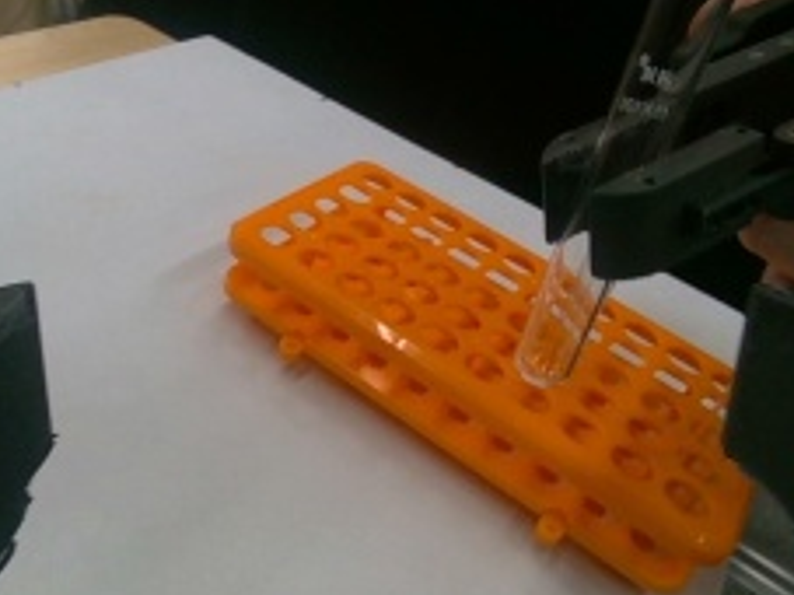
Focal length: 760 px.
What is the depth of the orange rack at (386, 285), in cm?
31.8
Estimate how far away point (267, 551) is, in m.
0.28
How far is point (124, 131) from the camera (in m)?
0.50
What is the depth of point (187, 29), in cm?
149.6
